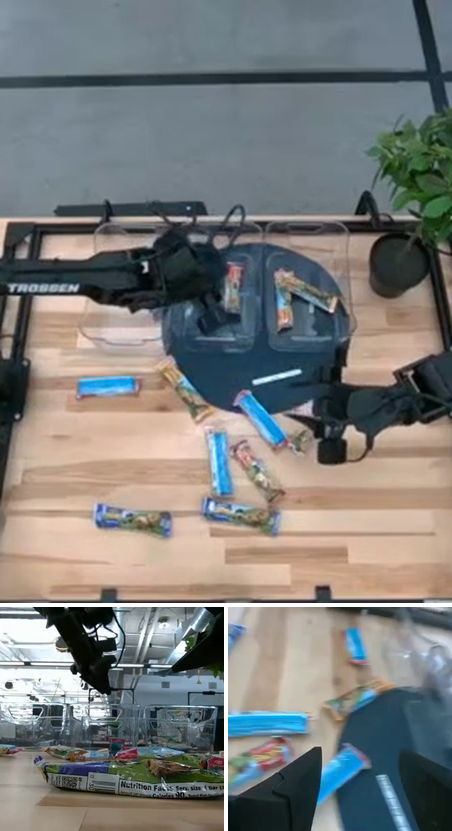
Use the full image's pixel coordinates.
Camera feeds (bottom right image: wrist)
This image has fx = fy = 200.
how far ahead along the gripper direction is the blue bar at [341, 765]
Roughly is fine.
11cm or so.
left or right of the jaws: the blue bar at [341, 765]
Left, no doubt.
